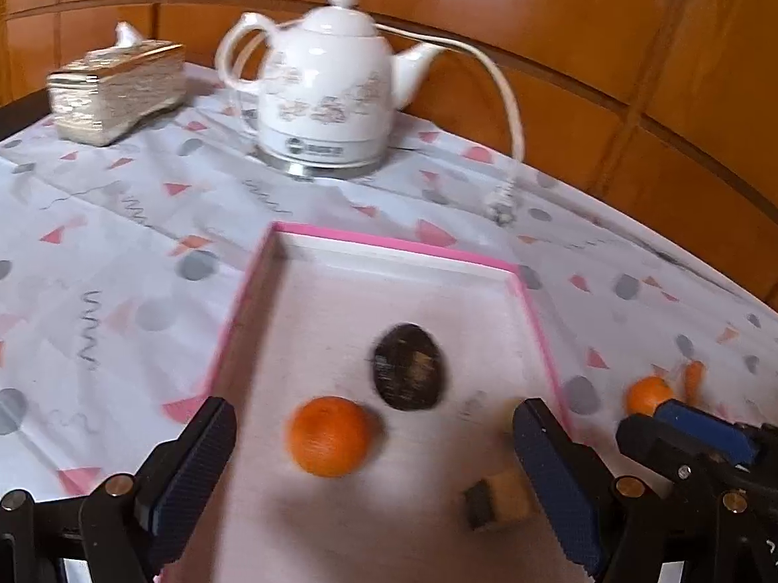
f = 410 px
[request] Width across the orange fruit near 330,434, please. Tell me briefly.
[reply] Close to 3.7 centimeters.
[request] In the actual world, the silver tissue box near 102,93 is how far from the orange fruit near 330,434? Tell me briefly.
[reply] About 45.3 centimeters.
